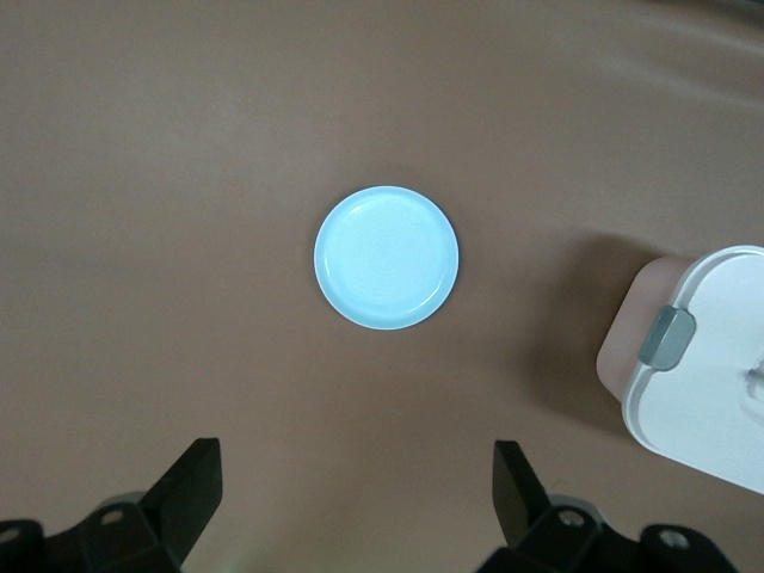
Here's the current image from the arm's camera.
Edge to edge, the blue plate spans 7.3 inches.
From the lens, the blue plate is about 23.8 inches away.
